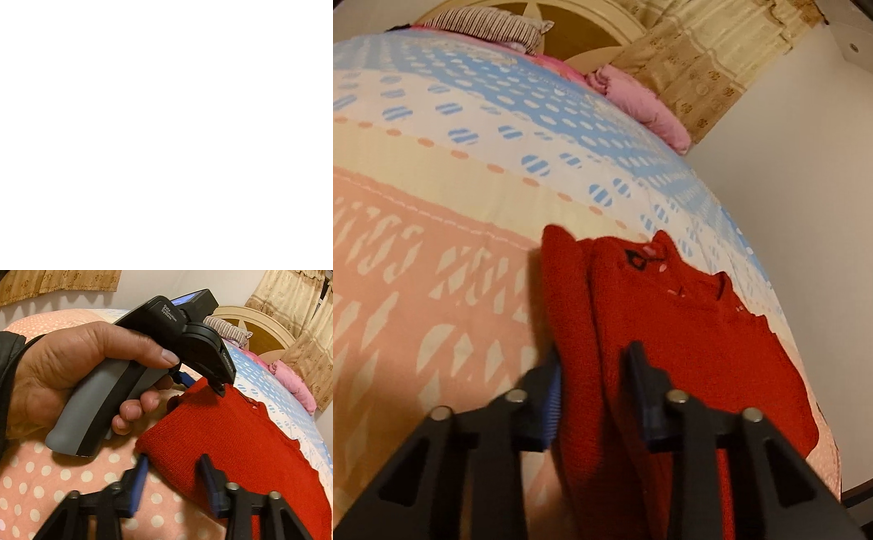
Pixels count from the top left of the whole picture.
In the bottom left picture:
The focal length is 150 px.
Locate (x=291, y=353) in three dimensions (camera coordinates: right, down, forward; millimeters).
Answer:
(1338, -613, 1121)

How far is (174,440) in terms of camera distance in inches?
4.91

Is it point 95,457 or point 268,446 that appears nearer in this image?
point 95,457

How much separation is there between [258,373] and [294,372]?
0.95 meters

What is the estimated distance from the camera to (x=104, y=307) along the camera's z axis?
4.320 feet

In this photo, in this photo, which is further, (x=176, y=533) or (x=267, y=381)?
(x=267, y=381)

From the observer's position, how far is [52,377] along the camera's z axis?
0.07m

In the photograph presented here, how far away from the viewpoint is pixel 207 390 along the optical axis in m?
0.19

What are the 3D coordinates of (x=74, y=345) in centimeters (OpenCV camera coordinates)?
(-5.4, -3.6, 7.0)

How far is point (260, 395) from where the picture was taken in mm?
390

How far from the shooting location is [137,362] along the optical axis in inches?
4.38

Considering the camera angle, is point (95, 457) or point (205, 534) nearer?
point (205, 534)

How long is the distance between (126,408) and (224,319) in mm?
1891

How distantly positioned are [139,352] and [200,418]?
92 millimetres

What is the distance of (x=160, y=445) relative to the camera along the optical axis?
0.12 meters

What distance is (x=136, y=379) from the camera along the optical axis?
11.6cm

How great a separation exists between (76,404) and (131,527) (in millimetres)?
93
